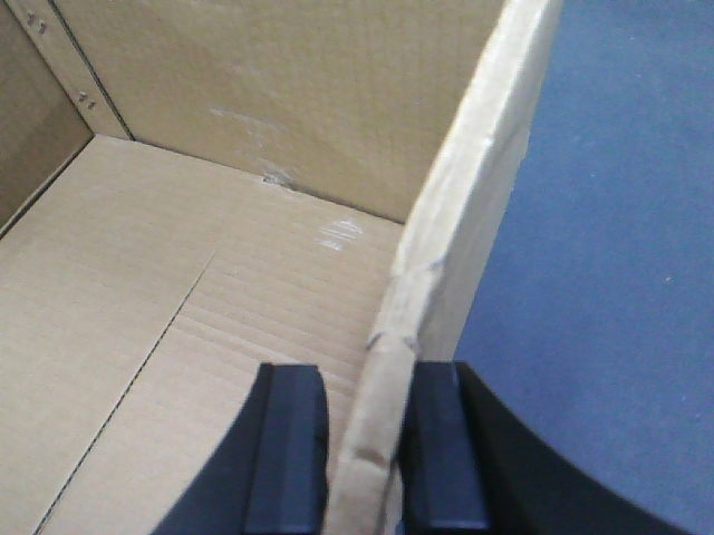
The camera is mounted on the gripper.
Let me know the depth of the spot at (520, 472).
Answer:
2.8 in
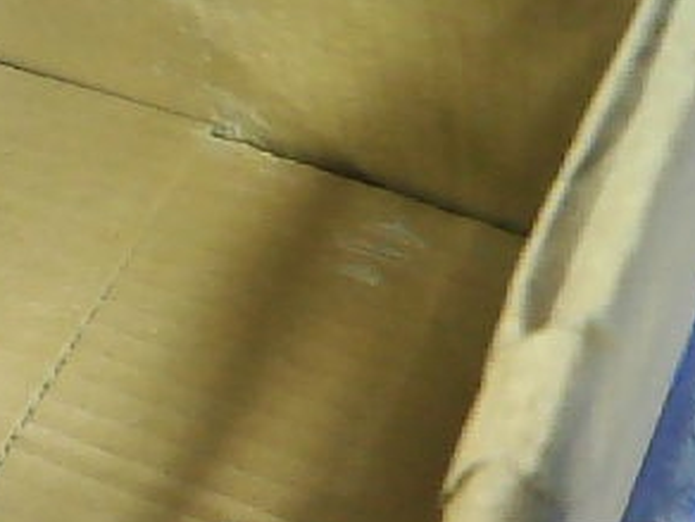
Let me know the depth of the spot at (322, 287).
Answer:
13.9 in
